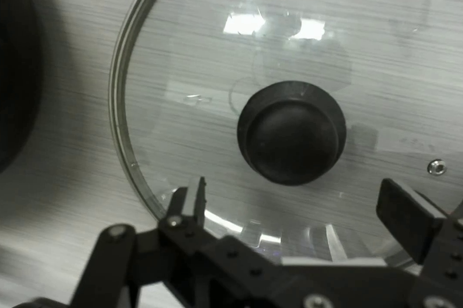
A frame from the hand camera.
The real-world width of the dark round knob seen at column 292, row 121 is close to 55 millimetres.
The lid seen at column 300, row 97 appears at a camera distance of 157 millimetres.
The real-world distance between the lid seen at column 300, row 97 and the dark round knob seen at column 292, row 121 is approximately 13 millimetres.
